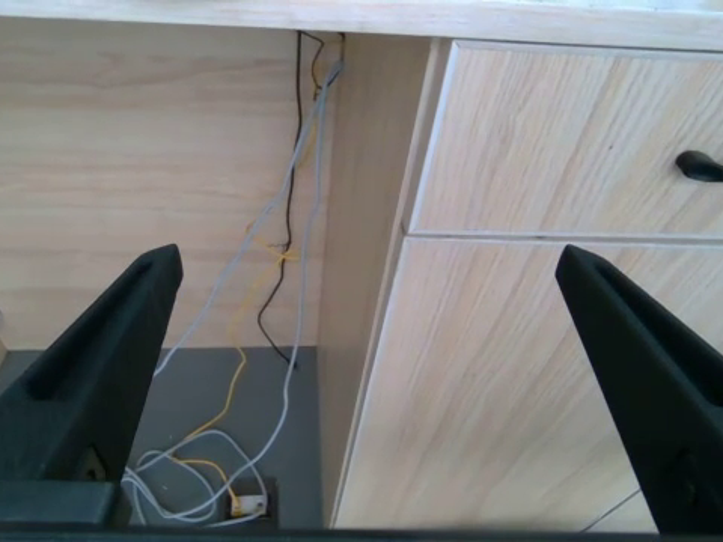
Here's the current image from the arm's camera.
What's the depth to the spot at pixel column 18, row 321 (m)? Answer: The distance between the camera and the spot at pixel column 18, row 321 comes out to 1.134m.
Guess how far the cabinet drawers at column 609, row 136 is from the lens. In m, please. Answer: The z-distance from the camera to the cabinet drawers at column 609, row 136 is 0.273m.
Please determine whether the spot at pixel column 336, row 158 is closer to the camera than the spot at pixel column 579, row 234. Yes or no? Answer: No.
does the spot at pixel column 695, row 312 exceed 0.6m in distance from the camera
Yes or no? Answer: No.
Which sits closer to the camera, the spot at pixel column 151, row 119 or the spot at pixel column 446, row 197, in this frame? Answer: Between the spot at pixel column 151, row 119 and the spot at pixel column 446, row 197, the one closer to the camera is the spot at pixel column 446, row 197.
